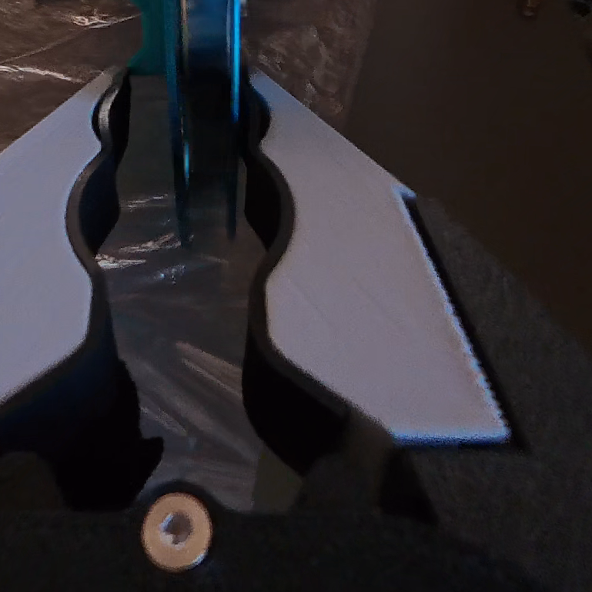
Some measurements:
Prompt: What's the distance from my viewpoint to the blue disc assembly at 195,23?
Response: The blue disc assembly at 195,23 sits about 108 millimetres away.

Prompt: Figure out the depth difference between the surface at 102,463 and the closer surface at 437,380
Response: Estimated 92 millimetres.

Prompt: I'd like the distance from the camera to the surface at 78,110.
Response: 104 millimetres or so.

Prompt: Relative to the camera, is the surface at 512,140 nearer than the surface at 59,53? (Y/N)
Response: N

Prompt: distance the surface at 467,89 and the blue disc assembly at 195,23
Response: Roughly 163 millimetres.

